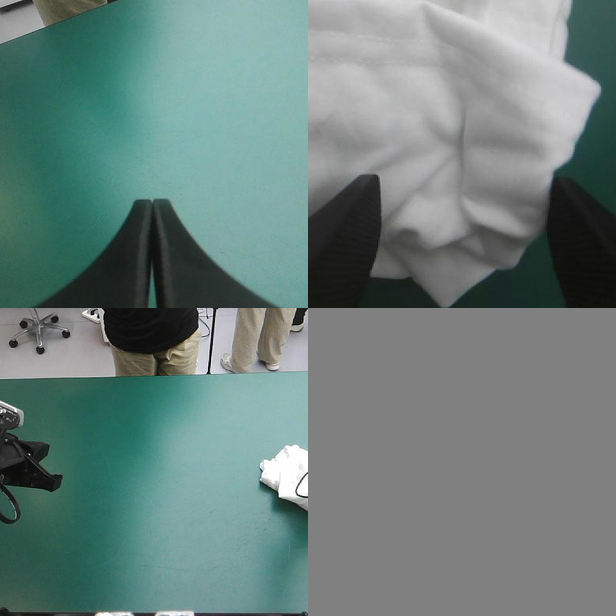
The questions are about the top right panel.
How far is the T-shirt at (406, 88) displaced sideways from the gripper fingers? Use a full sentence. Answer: The lateral offset of the T-shirt at (406, 88) from the gripper fingertips is 0.8 inches left.
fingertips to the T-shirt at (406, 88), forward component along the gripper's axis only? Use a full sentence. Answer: The gripper's remaining advance to be level with the T-shirt at (406, 88) is 1.0 inches.
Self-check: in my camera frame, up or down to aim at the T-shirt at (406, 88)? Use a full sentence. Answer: In image space, the end effector points at the T-shirt at (406, 88) after moving up.
